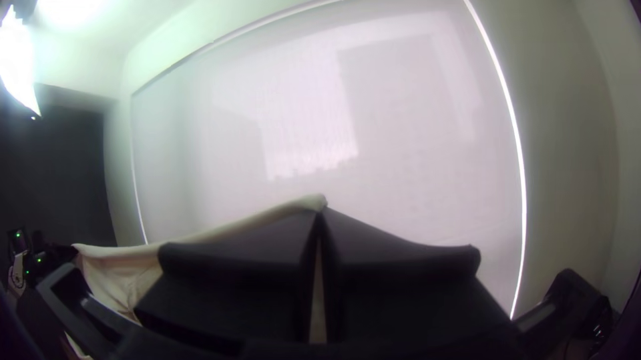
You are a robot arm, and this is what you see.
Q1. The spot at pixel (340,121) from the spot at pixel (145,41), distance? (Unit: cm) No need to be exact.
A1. 135 cm

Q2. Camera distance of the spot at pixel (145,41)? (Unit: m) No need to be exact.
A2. 1.01 m

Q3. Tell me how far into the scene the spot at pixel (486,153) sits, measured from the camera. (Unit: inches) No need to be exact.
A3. 25 in

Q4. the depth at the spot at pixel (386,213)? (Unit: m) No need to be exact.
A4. 0.71 m

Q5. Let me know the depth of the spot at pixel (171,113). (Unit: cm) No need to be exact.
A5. 93 cm

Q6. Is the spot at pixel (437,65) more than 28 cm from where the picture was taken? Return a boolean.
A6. true

